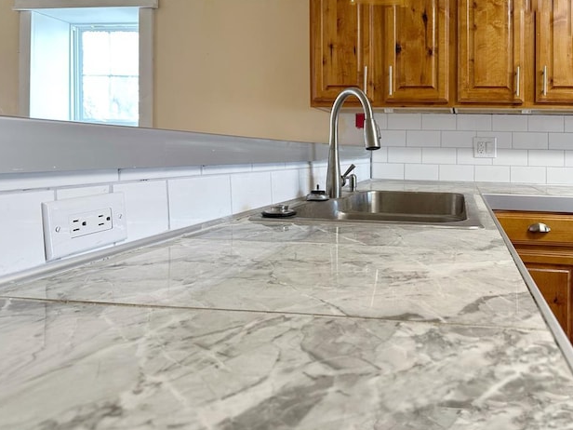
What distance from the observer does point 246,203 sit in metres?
1.15

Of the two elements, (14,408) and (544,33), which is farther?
(544,33)

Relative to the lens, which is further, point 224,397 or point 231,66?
point 231,66

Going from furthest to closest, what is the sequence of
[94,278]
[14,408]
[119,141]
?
[119,141] > [94,278] > [14,408]

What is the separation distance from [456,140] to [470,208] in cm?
133

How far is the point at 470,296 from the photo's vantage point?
0.48m

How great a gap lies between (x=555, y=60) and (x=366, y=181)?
0.88m

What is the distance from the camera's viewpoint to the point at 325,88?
2.28 meters

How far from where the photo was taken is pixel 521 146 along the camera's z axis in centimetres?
253

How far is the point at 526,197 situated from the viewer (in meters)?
1.91

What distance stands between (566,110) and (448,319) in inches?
82.5

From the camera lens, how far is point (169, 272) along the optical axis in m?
0.59

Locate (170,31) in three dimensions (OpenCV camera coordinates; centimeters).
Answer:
(-52, -83, 250)

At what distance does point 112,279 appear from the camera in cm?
55

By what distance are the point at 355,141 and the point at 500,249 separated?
1.98m

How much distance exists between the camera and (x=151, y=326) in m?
0.39

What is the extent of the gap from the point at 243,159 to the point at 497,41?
5.13 feet

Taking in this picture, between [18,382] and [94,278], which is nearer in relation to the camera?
[18,382]

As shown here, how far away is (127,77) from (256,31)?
1502mm

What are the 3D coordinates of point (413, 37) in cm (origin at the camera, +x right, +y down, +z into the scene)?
(51, -71, 223)

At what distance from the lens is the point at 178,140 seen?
2.64 ft

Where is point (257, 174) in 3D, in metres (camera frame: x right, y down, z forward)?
(-0.06, -0.09, 1.21)

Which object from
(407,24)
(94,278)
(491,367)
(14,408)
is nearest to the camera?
(14,408)
